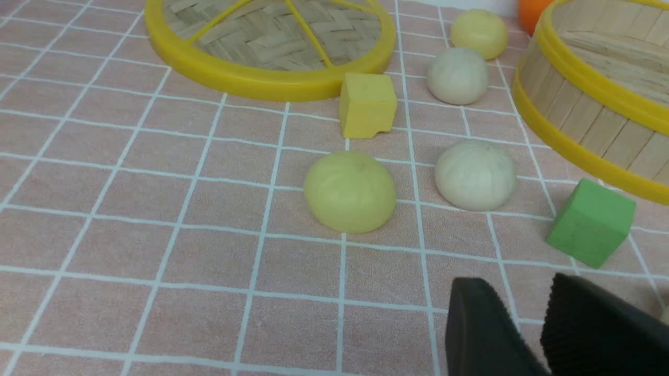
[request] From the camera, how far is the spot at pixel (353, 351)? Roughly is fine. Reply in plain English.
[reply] In this image, the depth of the spot at pixel (353, 351) is roughly 0.24 m.
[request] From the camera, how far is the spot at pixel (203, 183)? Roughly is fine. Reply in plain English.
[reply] In this image, the depth of the spot at pixel (203, 183) is roughly 0.30 m.
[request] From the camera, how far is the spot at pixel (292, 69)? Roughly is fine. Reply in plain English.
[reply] In this image, the depth of the spot at pixel (292, 69) is roughly 0.37 m.
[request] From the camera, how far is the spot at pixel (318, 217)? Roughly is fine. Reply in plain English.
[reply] In this image, the depth of the spot at pixel (318, 217) is roughly 0.28 m.
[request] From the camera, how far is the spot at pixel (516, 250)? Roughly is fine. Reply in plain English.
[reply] In this image, the depth of the spot at pixel (516, 250) is roughly 0.30 m.
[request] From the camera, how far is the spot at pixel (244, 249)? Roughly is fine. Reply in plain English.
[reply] In this image, the depth of the spot at pixel (244, 249) is roughly 0.27 m.
